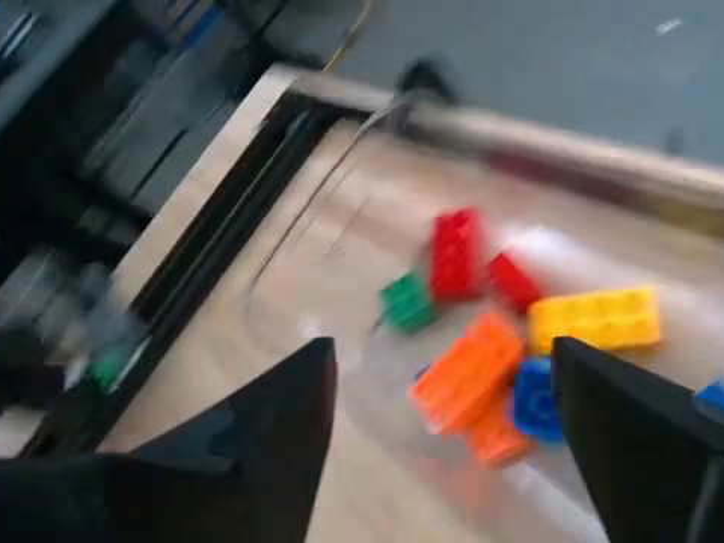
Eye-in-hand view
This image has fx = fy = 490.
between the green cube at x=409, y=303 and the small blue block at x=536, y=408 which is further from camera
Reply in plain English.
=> Looking at the green cube at x=409, y=303 and the small blue block at x=536, y=408, the one further back is the green cube.
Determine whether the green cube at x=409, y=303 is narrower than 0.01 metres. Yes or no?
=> No
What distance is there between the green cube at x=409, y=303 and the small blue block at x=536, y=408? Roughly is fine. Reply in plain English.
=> The straight-line distance between the green cube at x=409, y=303 and the small blue block at x=536, y=408 is 0.11 metres.
